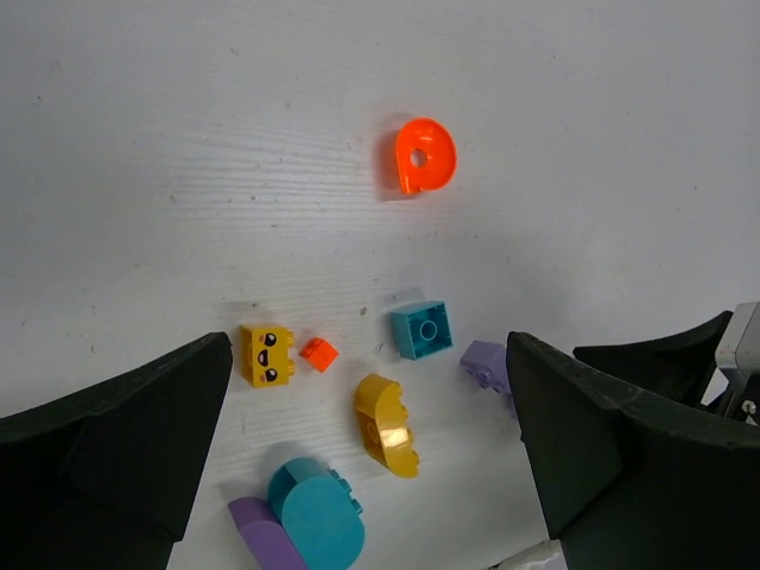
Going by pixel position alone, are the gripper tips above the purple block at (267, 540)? Yes.
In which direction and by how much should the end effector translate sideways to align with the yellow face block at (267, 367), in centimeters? The lateral move that lines the hand up with the yellow face block at (267, 367) is 5.5 cm to the left.
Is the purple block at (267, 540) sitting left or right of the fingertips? To line up with the purple block at (267, 540), the gripper must shift left.
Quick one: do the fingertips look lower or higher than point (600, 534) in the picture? In the picture, the fingertips appear higher than point (600, 534).
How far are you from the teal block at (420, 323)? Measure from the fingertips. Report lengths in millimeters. The teal block at (420, 323) sits 154 mm from the gripper's fingertips.
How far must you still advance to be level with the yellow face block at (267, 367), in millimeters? Depth-wise, along the approach, the yellow face block at (267, 367) lies in front of the fingers by 42 mm.
